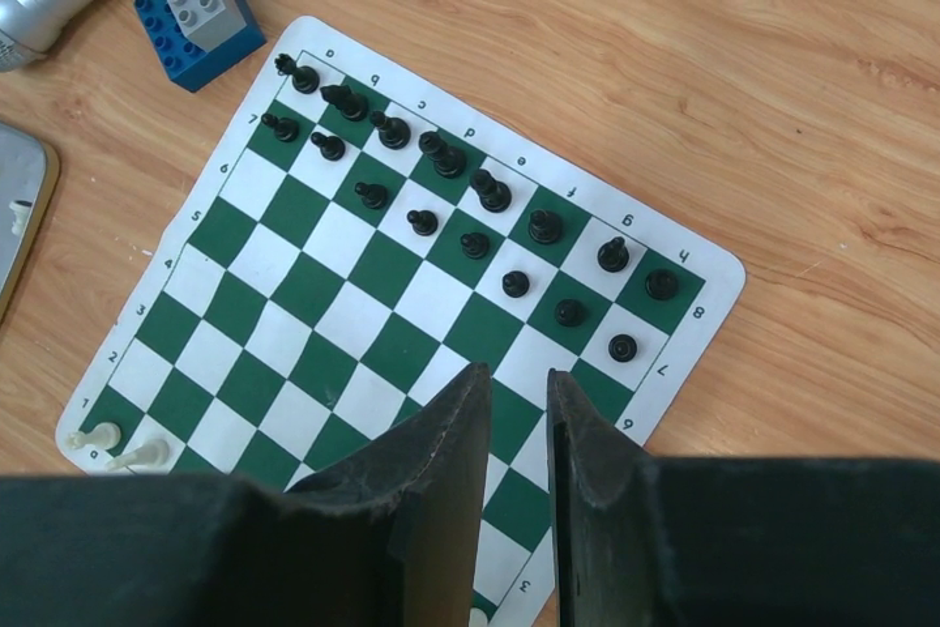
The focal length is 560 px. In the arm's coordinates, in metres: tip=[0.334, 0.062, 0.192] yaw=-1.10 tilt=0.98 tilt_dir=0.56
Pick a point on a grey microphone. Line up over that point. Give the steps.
Grey microphone: at (26, 29)
Spot straight below the gripper: (573, 370)
Offset right in the image ≈ -0.358 m
Offset up in the image ≈ 0.226 m
Image right, in the arm's axes = (cos(yaw), sin(yaw)) = (cos(-1.10), sin(-1.10)) = (0.454, -0.891)
Image up, in the arm's axes = (-sin(yaw), cos(yaw)) = (0.891, 0.454)
Move = offset right × image right + offset up × image up = -0.358 × (0.454, -0.891) + 0.226 × (0.891, 0.454) = (0.039, 0.422) m
Goal = tip + move = (0.334, 0.062) + (0.039, 0.422) = (0.373, 0.484) m
Distance to move = √(0.039² + 0.422²) = 0.424 m
Already lined up (within 0.02 m)? 0.424 ≥ 0.02, so no
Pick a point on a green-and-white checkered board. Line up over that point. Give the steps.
Green-and-white checkered board: at (307, 314)
Spot straight below the gripper: (573, 370)
Offset right in the image ≈ -0.168 m
Offset up in the image ≈ 0.036 m
Image right, in the arm's axes = (cos(yaw), sin(yaw)) = (cos(-1.10), sin(-1.10)) = (0.454, -0.891)
Image up, in the arm's axes = (-sin(yaw), cos(yaw)) = (0.891, 0.454)
Move = offset right × image right + offset up × image up = -0.168 × (0.454, -0.891) + 0.036 × (0.891, 0.454) = (-0.044, 0.166) m
Goal = tip + move = (0.334, 0.062) + (-0.044, 0.166) = (0.290, 0.228) m
Distance to move = √((-0.044)² + 0.166²) = 0.172 m
Already lined up (within 0.02 m)? 0.172 ≥ 0.02, so no
